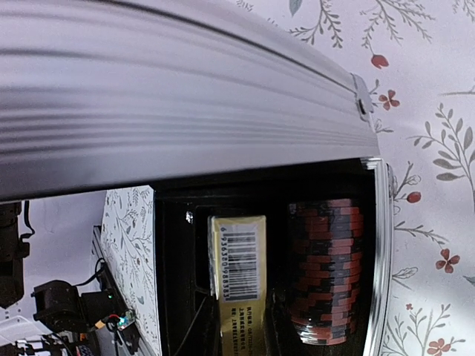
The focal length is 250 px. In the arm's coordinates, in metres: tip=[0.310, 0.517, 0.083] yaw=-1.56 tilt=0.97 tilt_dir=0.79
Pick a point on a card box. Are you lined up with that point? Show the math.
Card box: at (240, 276)
Where the gripper would land if lowered vertically: (284, 291)
Error right in the picture: about 0.016 m, after correcting for the viewing angle (in raw pixels, the point is left of the landing spot)
Error up in the picture: about 0.018 m
Picture right, in the arm's axes = (cos(yaw), sin(yaw)) = (cos(-1.56), sin(-1.56)) = (0.011, -1.000)
Picture up, in the arm's axes = (-sin(yaw), cos(yaw)) = (1.000, 0.011)
Move = error right * picture right + error up * picture up = 0.016 * (0.011, -1.000) + 0.018 * (1.000, 0.011) = (0.018, -0.016) m
Goal = tip + move = (0.310, 0.517) + (0.018, -0.016) = (0.328, 0.501) m
Length of the move = sqrt(0.018^2 + (-0.016)^2) = 0.024 m
Lined up (within 0.02 m)? 0.024 >= 0.02, so no
